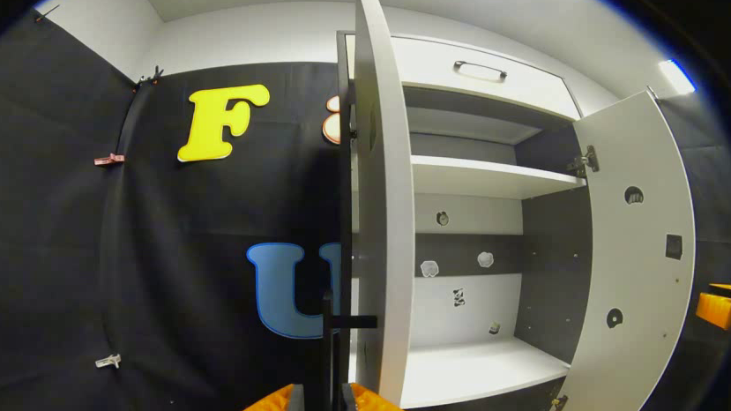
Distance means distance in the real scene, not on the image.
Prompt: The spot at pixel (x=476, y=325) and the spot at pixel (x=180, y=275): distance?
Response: 0.879 meters

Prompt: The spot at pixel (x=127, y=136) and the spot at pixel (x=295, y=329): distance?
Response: 0.923 meters

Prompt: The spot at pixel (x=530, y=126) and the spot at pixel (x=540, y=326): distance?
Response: 0.571 meters

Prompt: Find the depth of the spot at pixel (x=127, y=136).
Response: 0.686 meters

